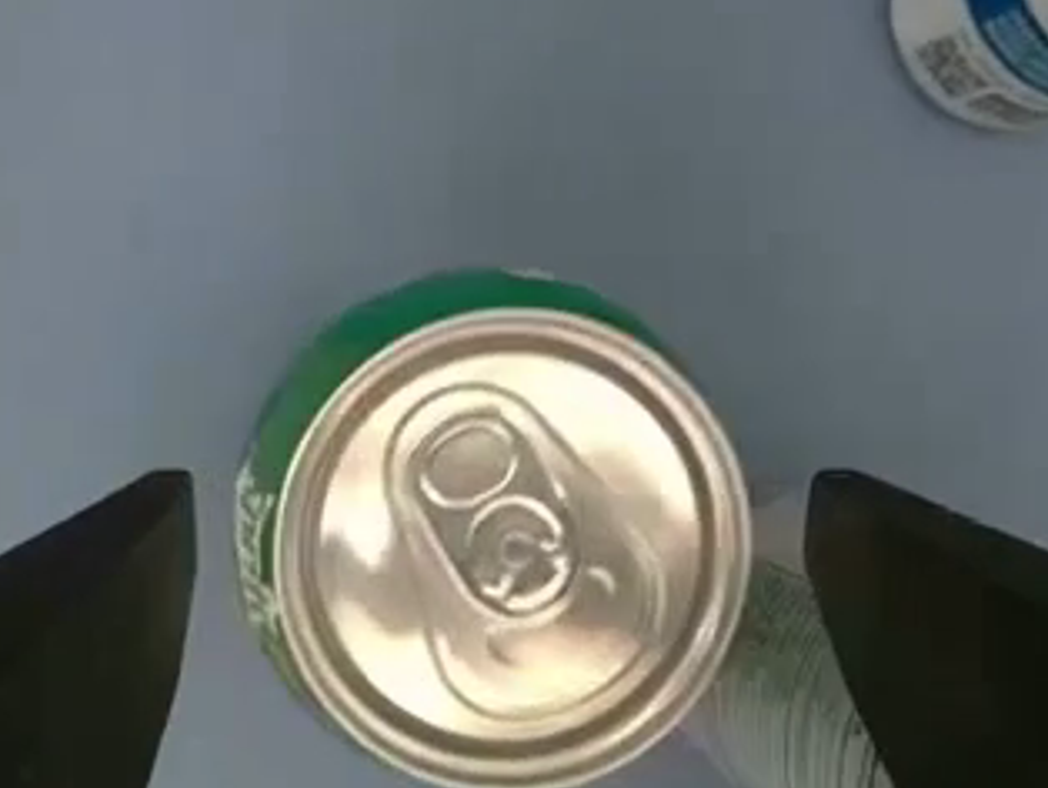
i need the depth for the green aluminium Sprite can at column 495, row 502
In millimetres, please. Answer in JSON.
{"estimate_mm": 125}
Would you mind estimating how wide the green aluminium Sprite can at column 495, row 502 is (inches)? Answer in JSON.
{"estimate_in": 2.2}
